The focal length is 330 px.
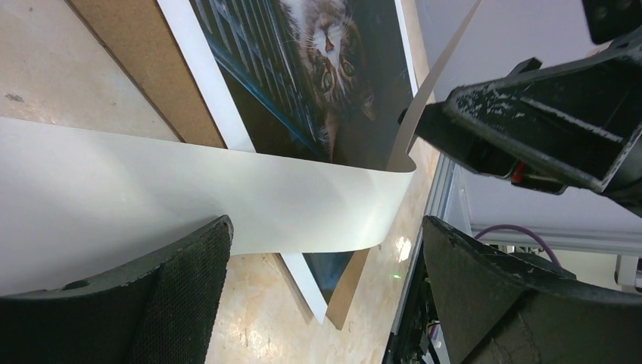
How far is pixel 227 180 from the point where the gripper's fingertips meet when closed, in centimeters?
5.0

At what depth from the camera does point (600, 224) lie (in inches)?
24.54

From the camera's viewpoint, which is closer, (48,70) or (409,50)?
(48,70)

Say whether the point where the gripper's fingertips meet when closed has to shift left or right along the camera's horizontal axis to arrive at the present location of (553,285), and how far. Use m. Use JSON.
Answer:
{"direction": "right", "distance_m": 0.051}

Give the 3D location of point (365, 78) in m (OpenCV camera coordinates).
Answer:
(0.033, -0.088, 0.280)

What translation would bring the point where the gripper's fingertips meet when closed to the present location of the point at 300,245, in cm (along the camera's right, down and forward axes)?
(-1.5, 1.8, 4.2)

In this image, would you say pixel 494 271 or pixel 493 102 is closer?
pixel 494 271

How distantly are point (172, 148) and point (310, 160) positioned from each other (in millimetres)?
94

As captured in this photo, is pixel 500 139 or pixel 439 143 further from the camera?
pixel 439 143

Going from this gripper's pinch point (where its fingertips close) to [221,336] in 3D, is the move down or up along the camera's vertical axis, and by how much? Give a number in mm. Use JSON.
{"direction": "down", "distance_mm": 52}

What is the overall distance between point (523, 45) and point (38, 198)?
1.802ft

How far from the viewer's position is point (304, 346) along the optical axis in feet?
0.673

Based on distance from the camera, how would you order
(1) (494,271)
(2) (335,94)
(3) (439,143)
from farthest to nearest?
(3) (439,143), (2) (335,94), (1) (494,271)

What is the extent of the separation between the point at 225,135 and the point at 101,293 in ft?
0.317

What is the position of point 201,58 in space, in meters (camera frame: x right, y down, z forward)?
(-0.054, -0.053, 0.140)

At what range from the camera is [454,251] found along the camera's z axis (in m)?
0.109

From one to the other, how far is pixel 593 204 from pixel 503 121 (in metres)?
0.604

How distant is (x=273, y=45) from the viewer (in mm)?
180

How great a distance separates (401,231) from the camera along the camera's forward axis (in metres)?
0.356

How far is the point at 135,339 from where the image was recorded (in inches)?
2.89

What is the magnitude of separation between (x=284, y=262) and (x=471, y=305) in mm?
114

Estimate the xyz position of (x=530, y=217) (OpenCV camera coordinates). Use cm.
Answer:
(42.3, 7.3, 67.3)

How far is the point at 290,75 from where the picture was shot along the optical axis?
0.632 feet

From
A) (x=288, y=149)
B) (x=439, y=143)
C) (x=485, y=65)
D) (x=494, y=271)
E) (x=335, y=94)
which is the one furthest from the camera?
(x=485, y=65)

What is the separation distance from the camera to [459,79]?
520 mm

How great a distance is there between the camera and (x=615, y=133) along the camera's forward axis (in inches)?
5.96

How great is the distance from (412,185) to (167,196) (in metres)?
0.307
